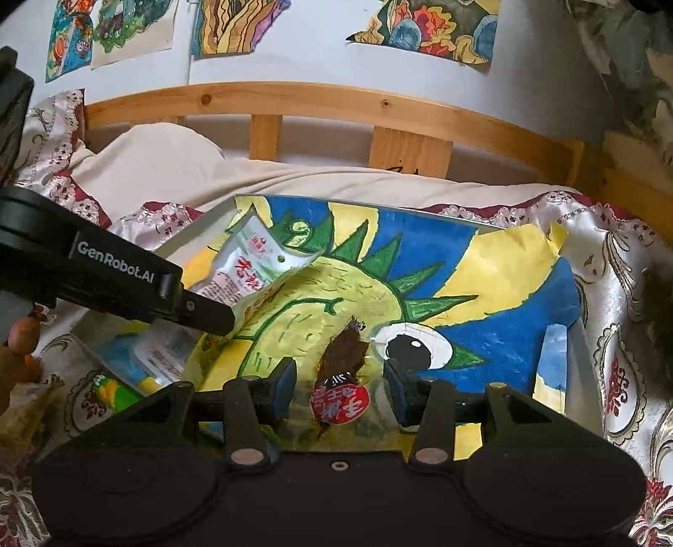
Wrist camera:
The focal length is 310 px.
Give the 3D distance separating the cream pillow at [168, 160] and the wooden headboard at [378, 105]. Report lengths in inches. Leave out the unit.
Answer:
12.4
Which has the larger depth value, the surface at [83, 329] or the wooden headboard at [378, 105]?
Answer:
wooden headboard at [378, 105]
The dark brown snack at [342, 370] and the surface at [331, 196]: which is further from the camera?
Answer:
surface at [331, 196]
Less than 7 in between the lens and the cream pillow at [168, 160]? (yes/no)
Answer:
no
